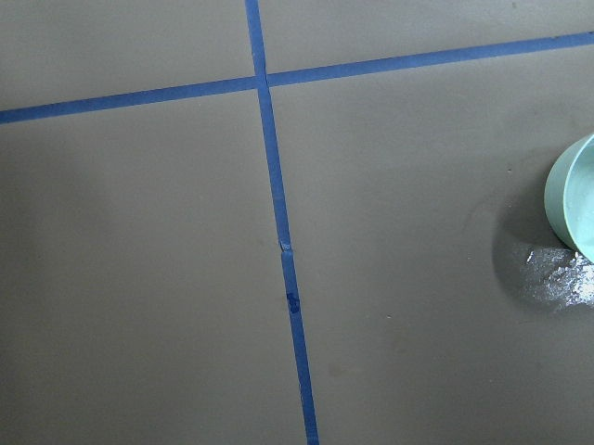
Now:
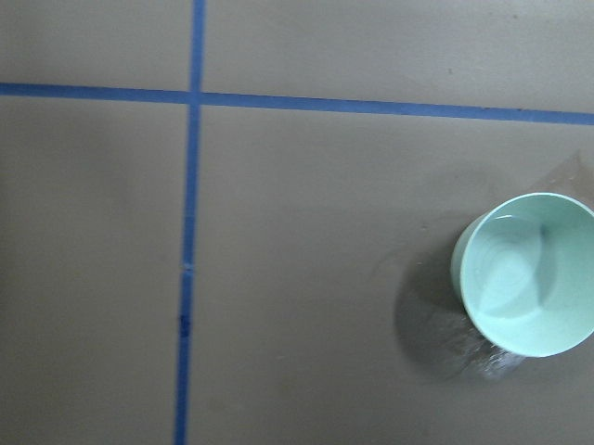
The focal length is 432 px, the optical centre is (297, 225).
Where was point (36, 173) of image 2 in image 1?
[125, 184]
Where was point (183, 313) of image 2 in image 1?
[289, 291]
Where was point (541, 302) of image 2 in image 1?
out of view
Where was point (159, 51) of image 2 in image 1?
[219, 40]
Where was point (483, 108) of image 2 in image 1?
[553, 37]
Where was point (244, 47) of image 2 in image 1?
[302, 20]
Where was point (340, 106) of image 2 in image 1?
[407, 62]
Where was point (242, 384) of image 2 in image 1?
[356, 350]
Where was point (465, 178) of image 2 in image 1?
[544, 112]
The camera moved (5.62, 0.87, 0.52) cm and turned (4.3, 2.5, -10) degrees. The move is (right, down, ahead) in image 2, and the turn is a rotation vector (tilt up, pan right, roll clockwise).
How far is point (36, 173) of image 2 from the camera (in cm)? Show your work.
Same point in image 1: (125, 184)
Lens distortion: small
Corrected for the turn = (125, 184) rotated by (-4.3, -2.5, 10) degrees = (111, 185)
Parallax in x = 111 - 36 = 75 px
Pixels from centre = 111 - 297 = -186 px
Depth = (focal length × move right - pixels from centre × move ahead) / parallax = (432 × 5.62 - (-186) × 0.52) / 75 = (2427.84 - (-96.72)) / 75 = 2524.56 / 75 = 33.7 cm
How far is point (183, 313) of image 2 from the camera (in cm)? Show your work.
Same point in image 1: (289, 291)
Lens distortion: small
Corrected for the turn = (289, 291) rotated by (-4.3, -2.5, 10) degrees = (256, 321)
Parallax in x = 256 - 183 = 73 px
Pixels from centre = 256 - 297 = -41 px
Depth = (focal length × move right - pixels from centre × move ahead) / parallax = (432 × 5.62 - (-41) × 0.52) / 73 = (2427.84 - (-21.32)) / 73 = 2449.16 / 73 = 33.6 cm
